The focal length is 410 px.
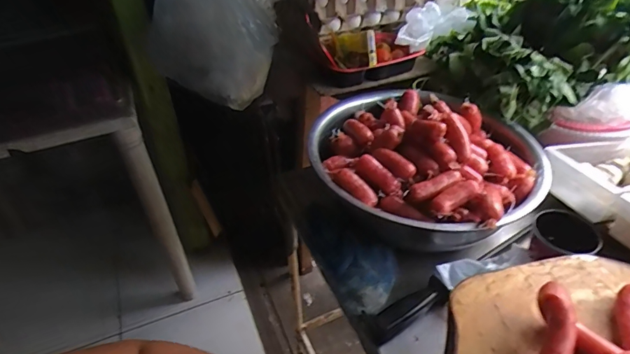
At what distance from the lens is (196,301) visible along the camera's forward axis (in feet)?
4.406

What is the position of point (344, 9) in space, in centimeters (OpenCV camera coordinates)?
(6.2, -35.6, 86.6)

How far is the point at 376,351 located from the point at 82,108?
820 mm

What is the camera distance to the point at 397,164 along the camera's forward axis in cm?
60.9

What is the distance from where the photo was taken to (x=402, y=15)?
0.891 metres

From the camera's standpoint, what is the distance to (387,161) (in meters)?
0.617

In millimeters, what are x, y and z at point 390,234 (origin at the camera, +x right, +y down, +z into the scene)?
(113, 85, 610)

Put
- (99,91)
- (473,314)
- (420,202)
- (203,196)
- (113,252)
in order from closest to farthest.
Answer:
(473,314) < (420,202) < (99,91) < (203,196) < (113,252)

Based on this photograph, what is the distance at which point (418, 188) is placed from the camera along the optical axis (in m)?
0.570

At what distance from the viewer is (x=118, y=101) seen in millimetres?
916

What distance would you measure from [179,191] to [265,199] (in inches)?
11.18

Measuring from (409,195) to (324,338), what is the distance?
0.884m

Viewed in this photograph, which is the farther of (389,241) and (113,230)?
(113,230)

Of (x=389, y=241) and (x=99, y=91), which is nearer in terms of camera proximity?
(x=389, y=241)

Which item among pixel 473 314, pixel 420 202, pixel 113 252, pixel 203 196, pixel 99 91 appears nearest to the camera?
pixel 473 314

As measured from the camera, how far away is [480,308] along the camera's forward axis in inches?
18.34

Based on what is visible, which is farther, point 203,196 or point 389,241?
point 203,196

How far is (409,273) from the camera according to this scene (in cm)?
63.0

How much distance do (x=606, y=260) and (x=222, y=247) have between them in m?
1.175

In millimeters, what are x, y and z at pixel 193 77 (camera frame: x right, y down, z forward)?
(-274, -225, 921)

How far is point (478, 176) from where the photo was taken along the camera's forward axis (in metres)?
0.601

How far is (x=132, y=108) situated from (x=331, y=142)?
18.92 inches

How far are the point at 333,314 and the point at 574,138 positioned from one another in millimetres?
726
